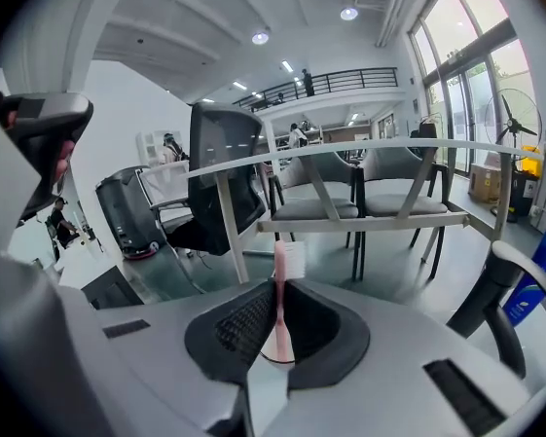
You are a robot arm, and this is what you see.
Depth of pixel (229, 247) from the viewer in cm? 62 cm
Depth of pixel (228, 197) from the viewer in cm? 49 cm
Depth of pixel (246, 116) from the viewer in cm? 56 cm
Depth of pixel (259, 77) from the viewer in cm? 403 cm
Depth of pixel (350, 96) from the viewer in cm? 326 cm
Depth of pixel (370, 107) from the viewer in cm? 350 cm
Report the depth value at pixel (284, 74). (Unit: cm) 382 cm
